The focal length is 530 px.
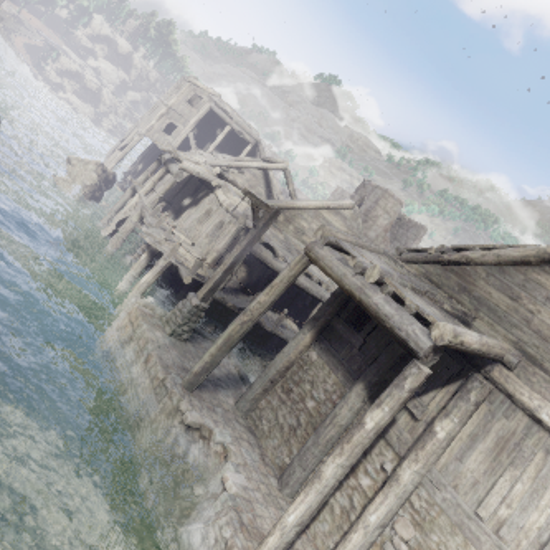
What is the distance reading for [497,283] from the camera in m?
12.1

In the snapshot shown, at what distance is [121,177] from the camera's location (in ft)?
149

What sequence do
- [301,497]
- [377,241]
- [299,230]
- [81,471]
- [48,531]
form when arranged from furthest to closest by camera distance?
[377,241] → [299,230] → [81,471] → [301,497] → [48,531]

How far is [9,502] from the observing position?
9.68m

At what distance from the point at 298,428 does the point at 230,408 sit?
2014 mm

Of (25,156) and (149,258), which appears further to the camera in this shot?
(25,156)

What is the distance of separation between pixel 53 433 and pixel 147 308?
5325mm

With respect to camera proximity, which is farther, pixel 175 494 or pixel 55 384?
pixel 55 384

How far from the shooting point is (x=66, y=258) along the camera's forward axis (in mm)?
20825

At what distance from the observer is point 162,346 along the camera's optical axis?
50.3ft

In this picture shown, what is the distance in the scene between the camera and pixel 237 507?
11.5 metres

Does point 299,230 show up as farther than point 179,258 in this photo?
Yes

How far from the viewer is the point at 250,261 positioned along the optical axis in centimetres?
2368

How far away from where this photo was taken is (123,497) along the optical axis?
11.7 meters

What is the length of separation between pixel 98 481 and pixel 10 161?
20868 millimetres

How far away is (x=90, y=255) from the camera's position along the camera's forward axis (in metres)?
22.9

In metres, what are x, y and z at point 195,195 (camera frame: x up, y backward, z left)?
(4.49, -28.56, 4.19)

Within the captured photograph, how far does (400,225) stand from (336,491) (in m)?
37.8

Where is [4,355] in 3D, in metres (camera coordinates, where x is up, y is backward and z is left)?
(-1.61, -12.83, 5.96)

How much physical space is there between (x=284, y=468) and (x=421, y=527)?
3.80 meters

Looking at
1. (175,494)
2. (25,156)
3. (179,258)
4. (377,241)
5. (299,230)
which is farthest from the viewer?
(377,241)

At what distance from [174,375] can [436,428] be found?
6543 millimetres

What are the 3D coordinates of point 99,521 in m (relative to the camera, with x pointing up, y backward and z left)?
(-4.16, -10.63, 3.02)
